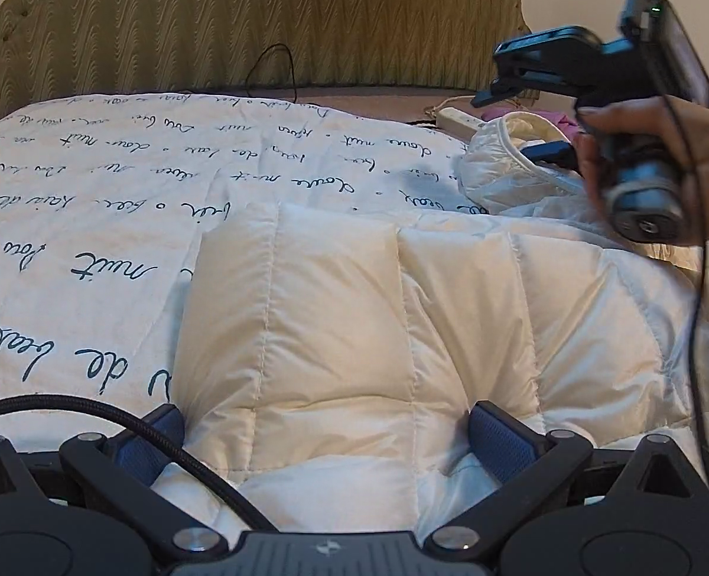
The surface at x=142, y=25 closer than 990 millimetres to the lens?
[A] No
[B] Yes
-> B
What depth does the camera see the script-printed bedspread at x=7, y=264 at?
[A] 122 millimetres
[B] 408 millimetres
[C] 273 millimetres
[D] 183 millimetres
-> D
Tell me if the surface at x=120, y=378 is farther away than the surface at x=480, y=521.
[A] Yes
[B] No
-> A
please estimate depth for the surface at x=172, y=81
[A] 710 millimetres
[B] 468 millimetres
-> A
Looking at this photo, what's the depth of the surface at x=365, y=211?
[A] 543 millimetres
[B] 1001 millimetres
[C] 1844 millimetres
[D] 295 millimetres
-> D
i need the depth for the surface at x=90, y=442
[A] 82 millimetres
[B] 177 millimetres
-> A
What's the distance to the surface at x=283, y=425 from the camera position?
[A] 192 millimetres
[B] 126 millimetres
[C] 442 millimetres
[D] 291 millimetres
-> B
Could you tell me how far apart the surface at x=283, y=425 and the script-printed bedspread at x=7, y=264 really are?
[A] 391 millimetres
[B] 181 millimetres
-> B
